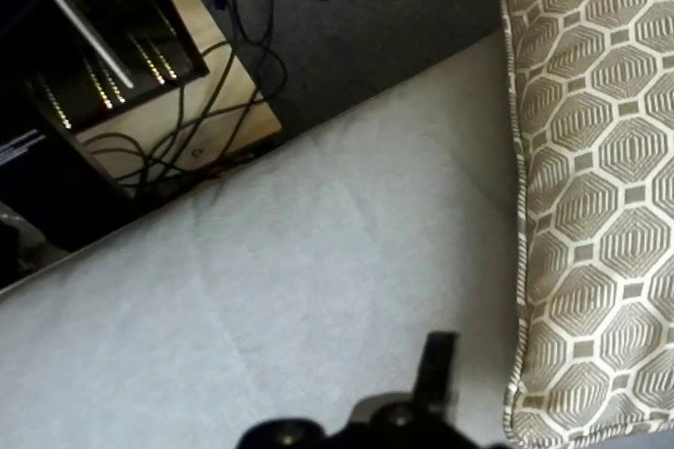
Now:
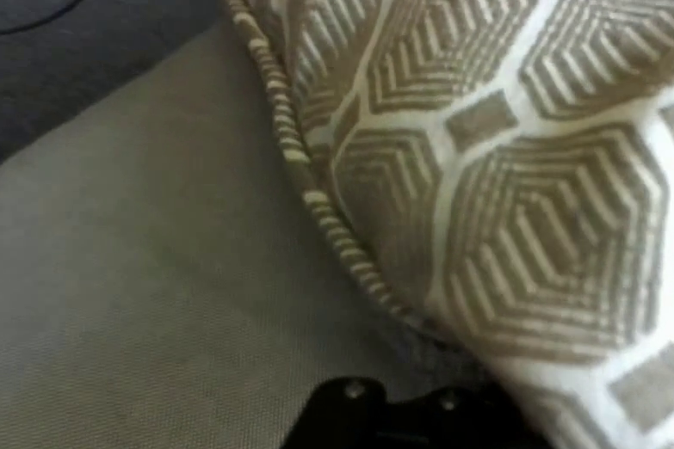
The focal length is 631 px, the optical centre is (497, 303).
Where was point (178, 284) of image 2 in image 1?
[454, 175]
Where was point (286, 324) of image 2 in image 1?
[494, 205]
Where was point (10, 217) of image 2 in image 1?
[392, 126]
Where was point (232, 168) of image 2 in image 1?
[488, 123]
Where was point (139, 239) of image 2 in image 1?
[441, 150]
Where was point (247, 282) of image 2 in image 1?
[482, 182]
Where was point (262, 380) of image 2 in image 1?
[479, 227]
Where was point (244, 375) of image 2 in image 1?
[472, 223]
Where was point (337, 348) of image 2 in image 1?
[514, 222]
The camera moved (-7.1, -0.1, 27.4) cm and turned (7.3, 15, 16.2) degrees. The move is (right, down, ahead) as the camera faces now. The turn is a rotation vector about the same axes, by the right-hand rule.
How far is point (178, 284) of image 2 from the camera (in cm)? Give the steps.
Match in image 1: (454, 175)
Lens distortion: small
Corrected for the turn = (454, 175) rotated by (-7.3, -15, -16.2) degrees = (260, 293)
Shift in x = 260 - 178 = 82 px
Pixels from centre = 260 - 497 = -237 px
Depth = (focal length · move right - pixels from centre · move ahead) / shift = (631 · (-7.1) - (-237) · 27.4) / 82 = (-4480.1 - (-6493.8)) / 82 = 2013.7 / 82 = 24.6 cm
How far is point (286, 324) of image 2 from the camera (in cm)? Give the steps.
Match in image 1: (494, 205)
Lens distortion: small
Corrected for the turn = (494, 205) rotated by (-7.3, -15, -16.2) degrees = (311, 312)
Shift in x = 311 - 286 = 25 px
Pixels from centre = 311 - 497 = -186 px
Depth = (focal length · move right - pixels from centre · move ahead) / shift = (631 · (-7.1) - (-186) · 27.4) / 25 = (-4480.1 - (-5096.4)) / 25 = 616.3 / 25 = 24.7 cm
